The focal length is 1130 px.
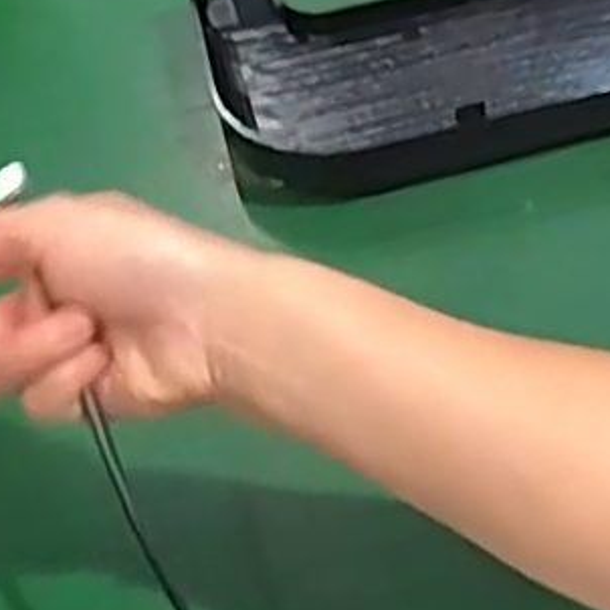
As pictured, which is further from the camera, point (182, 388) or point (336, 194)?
point (336, 194)

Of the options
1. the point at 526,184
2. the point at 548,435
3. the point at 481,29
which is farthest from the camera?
the point at 481,29

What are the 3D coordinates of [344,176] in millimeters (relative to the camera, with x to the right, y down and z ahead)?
(21, -68, 591)

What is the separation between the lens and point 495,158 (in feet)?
1.892

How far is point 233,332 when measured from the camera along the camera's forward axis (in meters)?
0.361

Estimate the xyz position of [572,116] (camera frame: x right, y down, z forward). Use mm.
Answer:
(143, -100, 585)

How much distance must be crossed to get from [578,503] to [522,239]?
0.851 feet

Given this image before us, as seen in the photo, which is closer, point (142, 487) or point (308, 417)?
point (308, 417)

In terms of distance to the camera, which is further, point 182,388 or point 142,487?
point 142,487

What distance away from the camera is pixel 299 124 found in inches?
24.46

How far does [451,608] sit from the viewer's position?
0.490 m

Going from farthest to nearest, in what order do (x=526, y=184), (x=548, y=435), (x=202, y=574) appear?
1. (x=526, y=184)
2. (x=202, y=574)
3. (x=548, y=435)

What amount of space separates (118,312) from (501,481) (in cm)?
13.1

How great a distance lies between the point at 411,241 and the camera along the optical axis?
1.943 ft

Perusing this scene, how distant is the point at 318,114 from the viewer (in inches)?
24.69

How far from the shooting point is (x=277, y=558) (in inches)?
19.49

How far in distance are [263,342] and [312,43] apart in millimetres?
354

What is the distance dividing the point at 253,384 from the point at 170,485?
14.8 centimetres

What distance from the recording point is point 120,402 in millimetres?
385

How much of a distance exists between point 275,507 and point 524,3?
0.350 metres

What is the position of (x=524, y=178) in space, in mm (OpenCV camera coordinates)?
(115, -66, 579)

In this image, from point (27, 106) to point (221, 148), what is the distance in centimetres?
14.8

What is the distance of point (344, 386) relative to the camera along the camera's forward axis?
0.358 m
